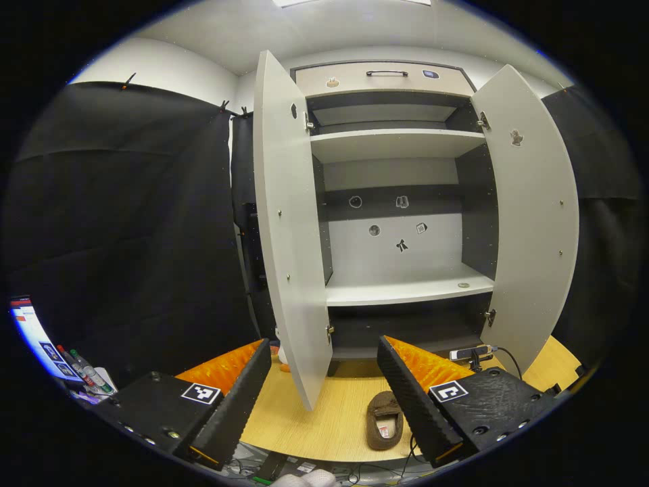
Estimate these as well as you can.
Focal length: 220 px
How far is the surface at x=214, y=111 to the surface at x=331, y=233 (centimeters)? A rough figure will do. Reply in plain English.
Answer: distance from the surface at x=214, y=111 to the surface at x=331, y=233 is roughly 98 cm
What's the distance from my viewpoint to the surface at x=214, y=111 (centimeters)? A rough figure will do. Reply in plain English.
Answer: Judging by eye, the surface at x=214, y=111 is 84 cm from the camera.
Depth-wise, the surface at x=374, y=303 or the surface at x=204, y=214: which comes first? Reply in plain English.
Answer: Between the surface at x=374, y=303 and the surface at x=204, y=214, the one that comes first in depth is the surface at x=374, y=303.
